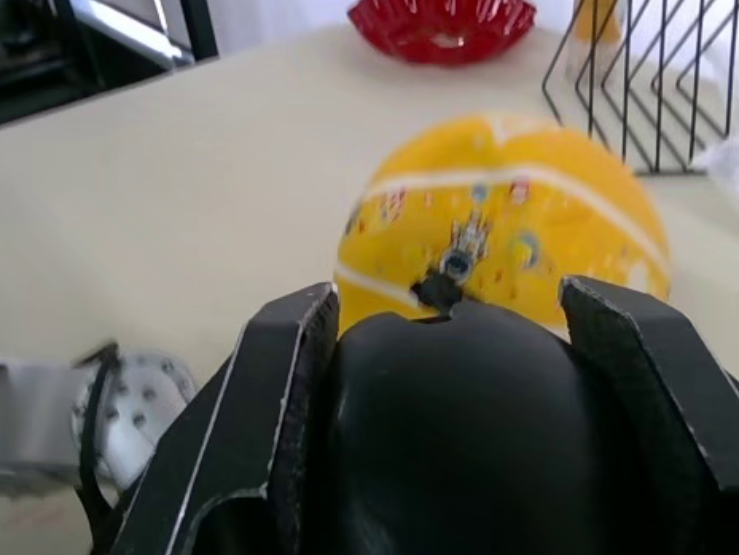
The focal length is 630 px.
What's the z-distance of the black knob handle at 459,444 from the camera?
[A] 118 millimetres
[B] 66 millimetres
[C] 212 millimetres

B

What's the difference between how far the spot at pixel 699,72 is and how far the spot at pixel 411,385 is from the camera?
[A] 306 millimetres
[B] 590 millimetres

B

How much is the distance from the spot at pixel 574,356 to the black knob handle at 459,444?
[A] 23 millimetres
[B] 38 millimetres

A

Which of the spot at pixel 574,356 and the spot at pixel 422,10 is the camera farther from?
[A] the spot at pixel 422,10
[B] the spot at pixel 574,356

A

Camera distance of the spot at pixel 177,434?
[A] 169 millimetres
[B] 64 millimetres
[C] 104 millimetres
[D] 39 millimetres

B

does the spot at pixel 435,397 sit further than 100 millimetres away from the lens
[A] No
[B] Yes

A

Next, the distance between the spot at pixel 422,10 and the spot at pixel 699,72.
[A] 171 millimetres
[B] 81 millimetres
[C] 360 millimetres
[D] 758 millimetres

C

